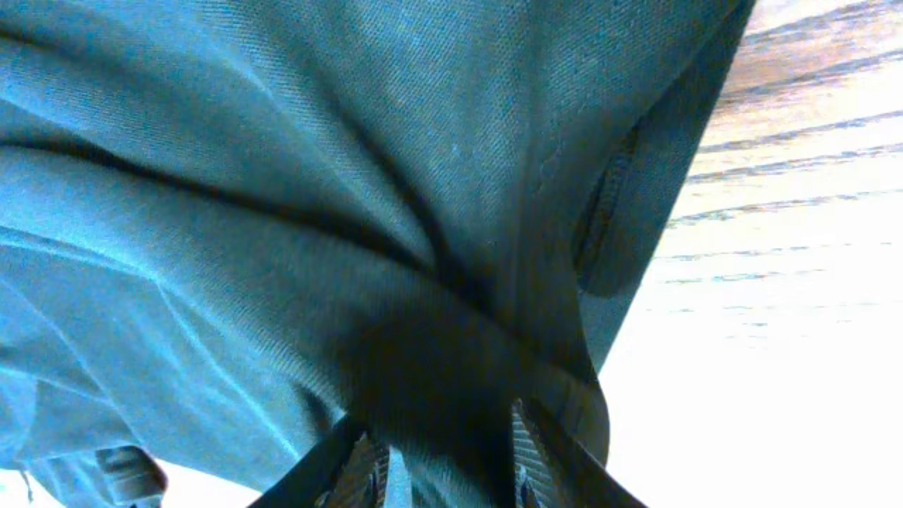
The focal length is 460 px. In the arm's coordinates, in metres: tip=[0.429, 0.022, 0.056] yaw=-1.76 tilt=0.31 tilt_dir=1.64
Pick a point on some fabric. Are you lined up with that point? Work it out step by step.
Fabric: at (340, 191)
Spot straight below the gripper: (479, 337)
Error right in the picture: about -0.047 m
Error up in the picture: about 0.028 m
Picture right, in the arm's axes = (cos(yaw), sin(yaw)) = (cos(-1.76), sin(-1.76)) = (-0.188, -0.982)
Picture up, in the arm's axes = (-sin(yaw), cos(yaw)) = (0.982, -0.188)
Move = error right * picture right + error up * picture up = -0.047 * (-0.188, -0.982) + 0.028 * (0.982, -0.188) = (0.036, 0.041) m
Target = tip + move = (0.429, 0.022) + (0.036, 0.041) = (0.465, 0.063) m
Length of the move = sqrt(0.036^2 + 0.041^2) = 0.055 m
Lined up (within 0.02 m)? 0.055 >= 0.02, so no
